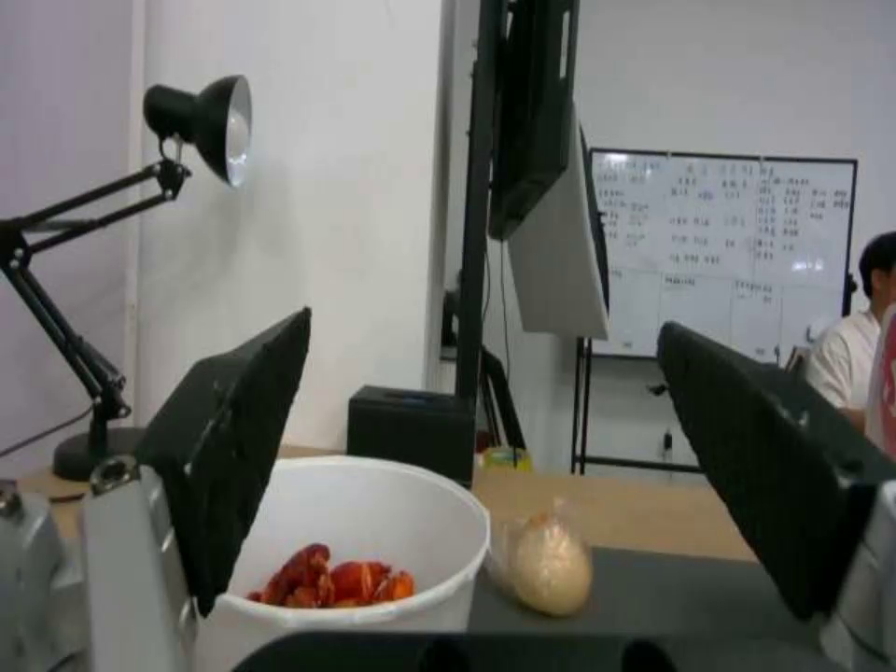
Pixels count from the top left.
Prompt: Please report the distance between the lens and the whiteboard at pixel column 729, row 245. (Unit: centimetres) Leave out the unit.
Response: 278.5

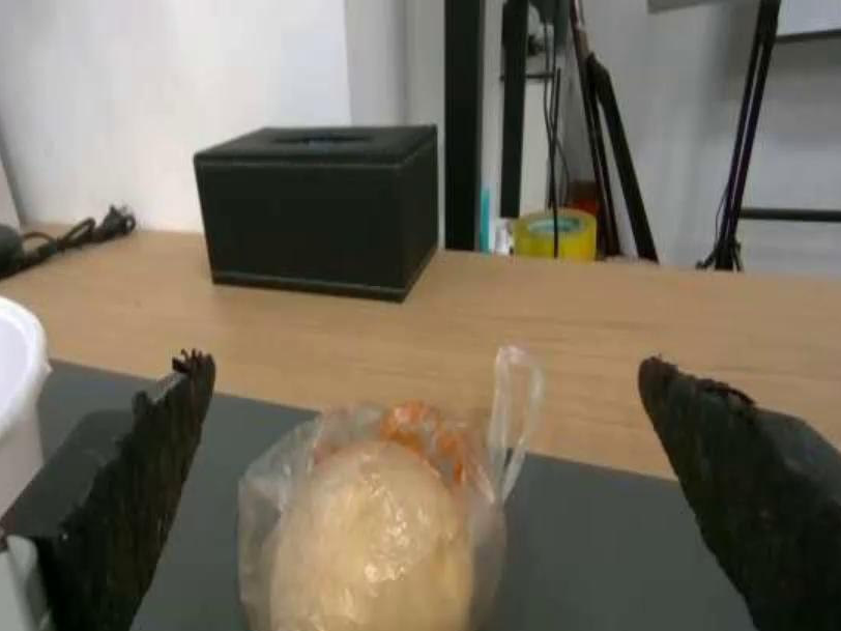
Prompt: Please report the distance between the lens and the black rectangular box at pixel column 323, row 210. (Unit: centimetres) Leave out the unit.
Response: 43.1

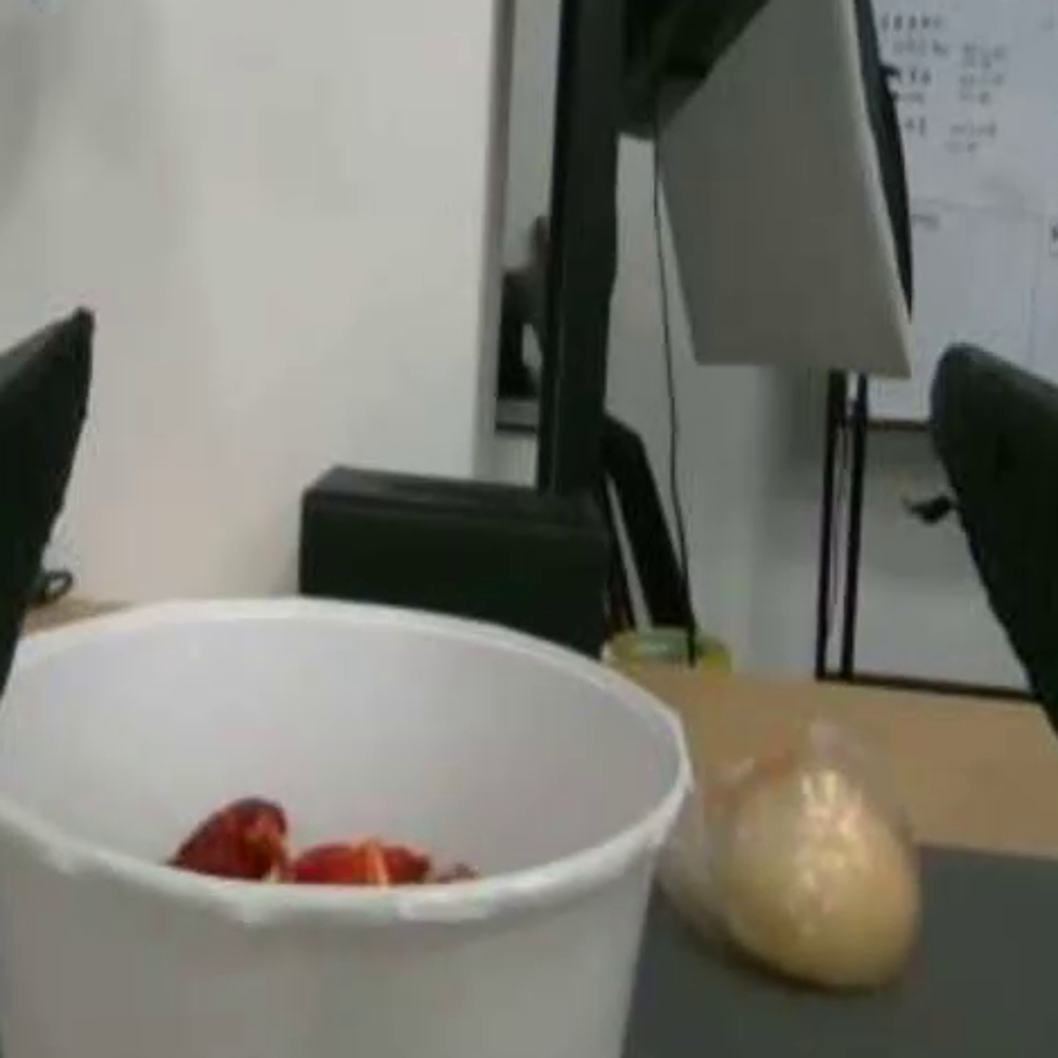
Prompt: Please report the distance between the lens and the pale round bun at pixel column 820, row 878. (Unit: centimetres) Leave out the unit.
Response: 42.1

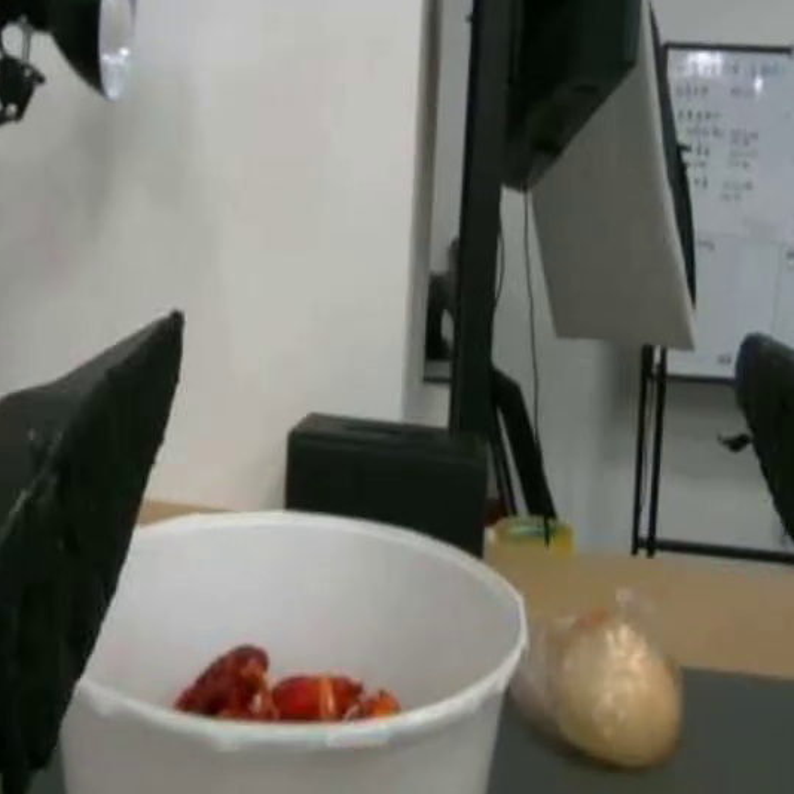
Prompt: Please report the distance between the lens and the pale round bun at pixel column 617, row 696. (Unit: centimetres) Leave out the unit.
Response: 42.7

